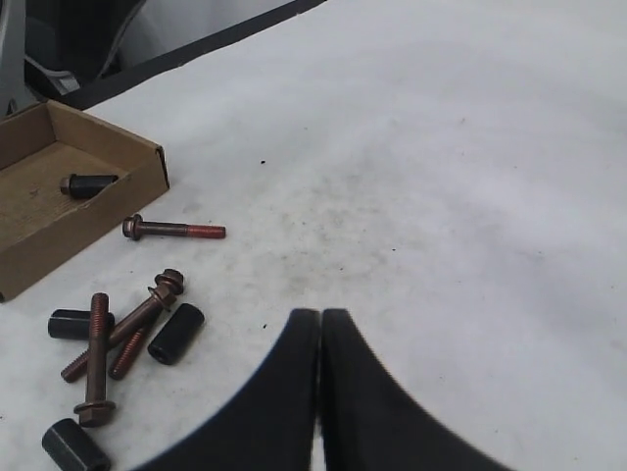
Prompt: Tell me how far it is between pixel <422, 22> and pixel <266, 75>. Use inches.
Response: I'd say 10.4 in.

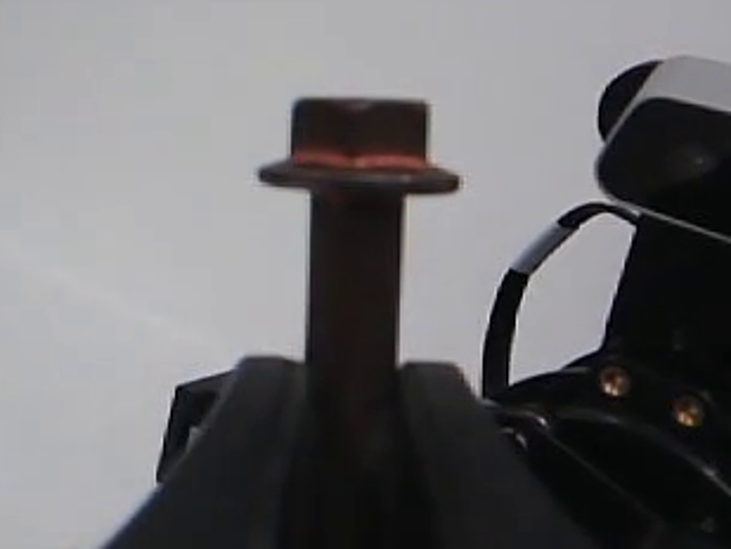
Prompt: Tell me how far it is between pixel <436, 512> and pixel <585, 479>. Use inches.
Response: I'd say 3.8 in.

